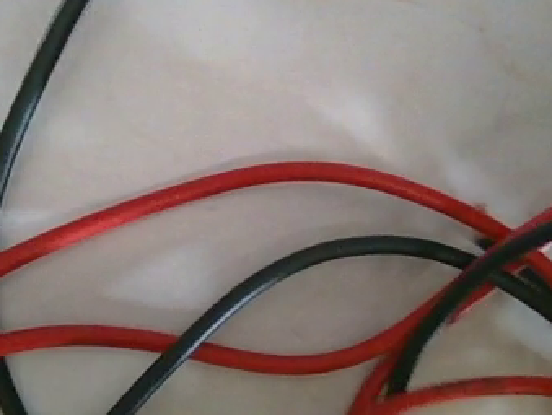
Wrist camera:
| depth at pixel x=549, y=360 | 4.7 inches |
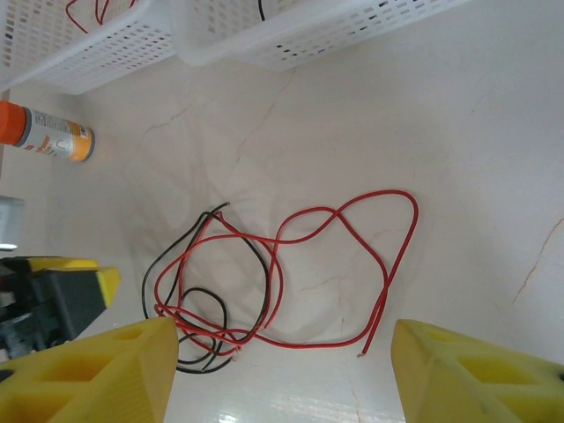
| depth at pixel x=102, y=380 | 2.4 inches |
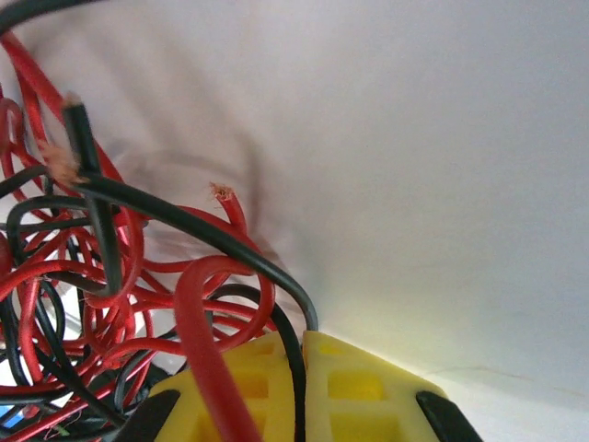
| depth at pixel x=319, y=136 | 2.8 inches |
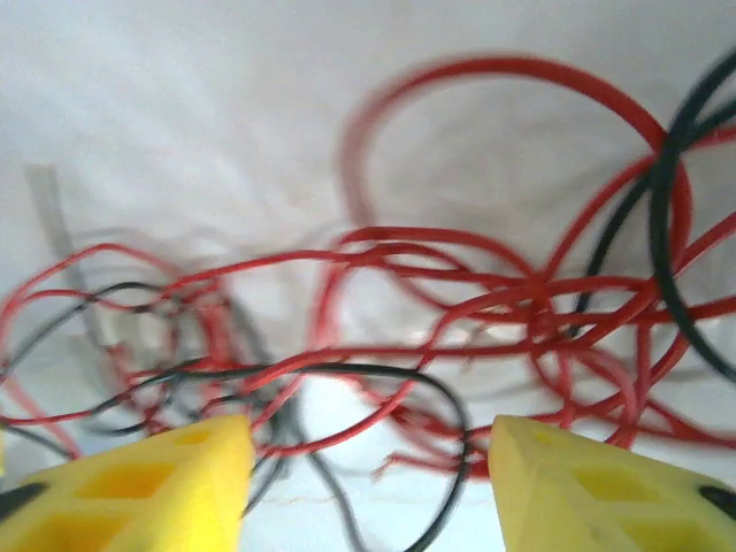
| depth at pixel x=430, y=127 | 4.9 inches |
